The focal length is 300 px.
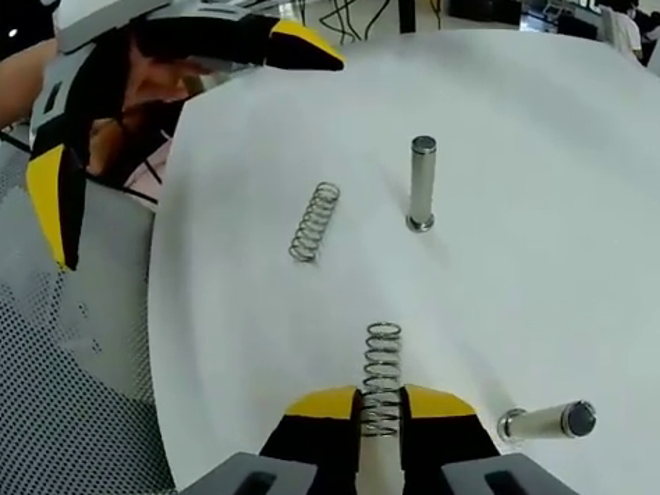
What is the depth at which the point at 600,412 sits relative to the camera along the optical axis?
79mm

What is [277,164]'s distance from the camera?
23.2 cm

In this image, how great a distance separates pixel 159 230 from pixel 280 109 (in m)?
0.18

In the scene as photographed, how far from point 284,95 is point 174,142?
0.15 meters

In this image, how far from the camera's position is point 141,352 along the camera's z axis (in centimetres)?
16.8

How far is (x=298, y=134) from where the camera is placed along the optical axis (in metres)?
0.25

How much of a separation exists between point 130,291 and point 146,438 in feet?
0.35

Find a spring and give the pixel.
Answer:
(385, 346)

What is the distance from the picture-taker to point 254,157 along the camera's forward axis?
246 mm

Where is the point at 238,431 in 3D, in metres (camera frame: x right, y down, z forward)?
(-0.047, 0.088, 0.118)

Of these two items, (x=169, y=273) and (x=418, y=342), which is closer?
(x=418, y=342)

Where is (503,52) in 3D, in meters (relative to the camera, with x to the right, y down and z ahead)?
(0.270, -0.333, 0.346)

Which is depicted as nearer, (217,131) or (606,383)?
(606,383)

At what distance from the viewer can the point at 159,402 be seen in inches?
5.25

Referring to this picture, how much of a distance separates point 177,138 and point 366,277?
1.042ft

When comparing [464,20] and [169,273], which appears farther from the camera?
[464,20]

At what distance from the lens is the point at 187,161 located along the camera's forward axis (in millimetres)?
276

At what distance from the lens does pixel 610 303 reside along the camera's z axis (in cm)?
10.8
